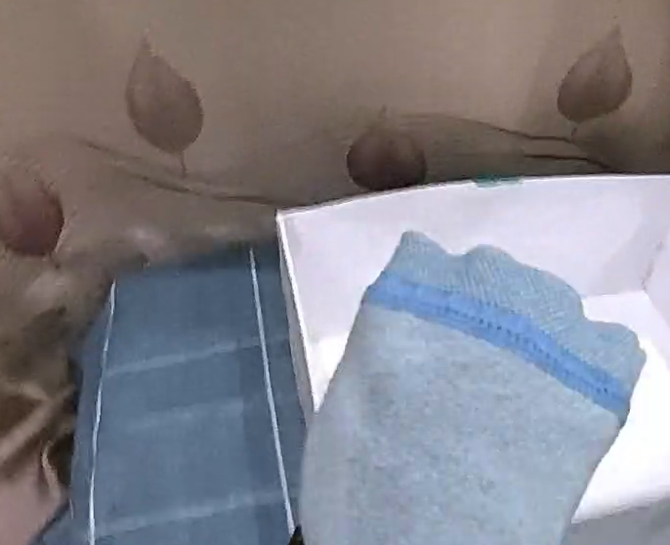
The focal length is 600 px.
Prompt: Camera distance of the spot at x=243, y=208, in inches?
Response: 18.4in

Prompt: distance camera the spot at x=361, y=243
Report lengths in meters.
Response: 0.375m

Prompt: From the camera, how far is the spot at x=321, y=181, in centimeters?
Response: 44.0cm

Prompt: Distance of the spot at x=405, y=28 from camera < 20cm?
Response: no

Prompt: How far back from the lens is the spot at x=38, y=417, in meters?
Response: 0.568m

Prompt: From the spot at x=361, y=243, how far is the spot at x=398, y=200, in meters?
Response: 0.036m

